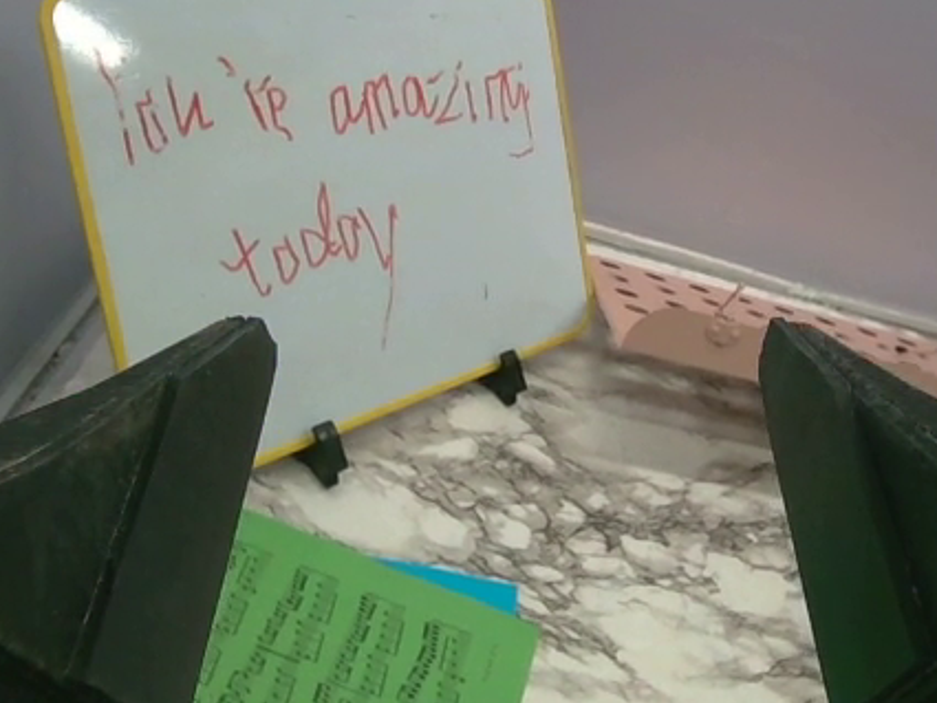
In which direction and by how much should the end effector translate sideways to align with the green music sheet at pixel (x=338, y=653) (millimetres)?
left: 105 mm
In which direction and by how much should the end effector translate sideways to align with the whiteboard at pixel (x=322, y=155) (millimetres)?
left: 133 mm
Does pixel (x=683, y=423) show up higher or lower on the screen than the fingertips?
lower
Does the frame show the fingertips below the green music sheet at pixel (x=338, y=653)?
no
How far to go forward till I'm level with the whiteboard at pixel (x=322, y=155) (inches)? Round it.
11 in
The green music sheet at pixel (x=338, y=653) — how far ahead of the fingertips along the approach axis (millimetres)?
38 mm
